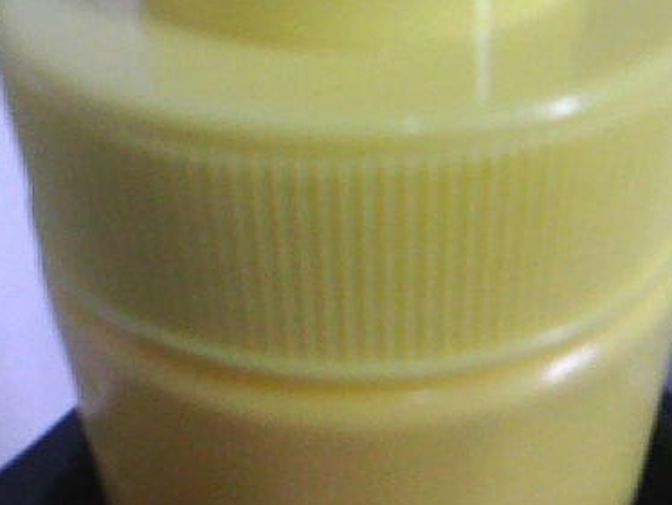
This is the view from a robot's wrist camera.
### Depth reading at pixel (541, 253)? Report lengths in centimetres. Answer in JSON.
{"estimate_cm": 6.1}

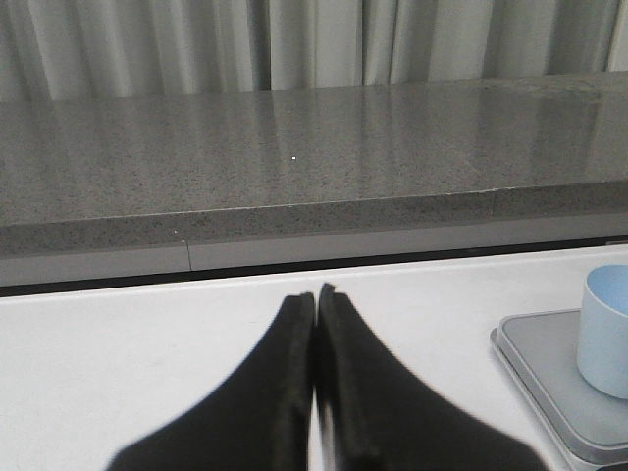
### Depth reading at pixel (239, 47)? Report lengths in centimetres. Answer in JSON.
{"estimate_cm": 107.7}

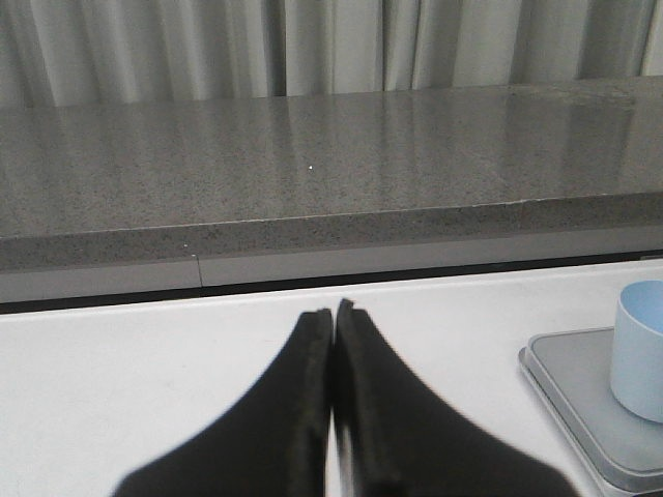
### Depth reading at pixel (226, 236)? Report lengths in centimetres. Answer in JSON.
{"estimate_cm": 55.4}

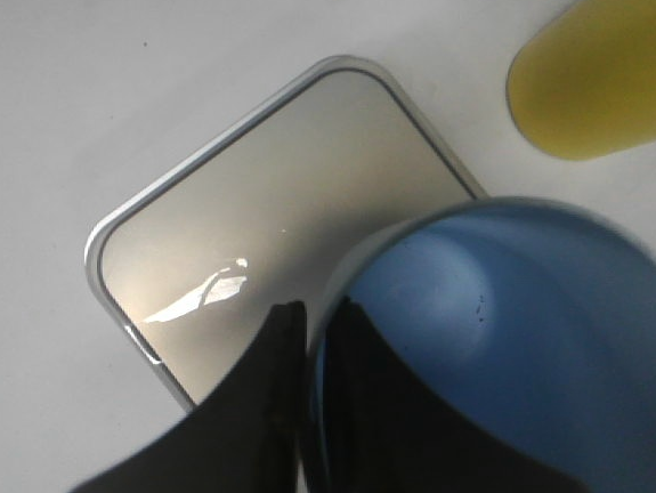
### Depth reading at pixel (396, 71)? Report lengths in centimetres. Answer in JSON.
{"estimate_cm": 25.1}

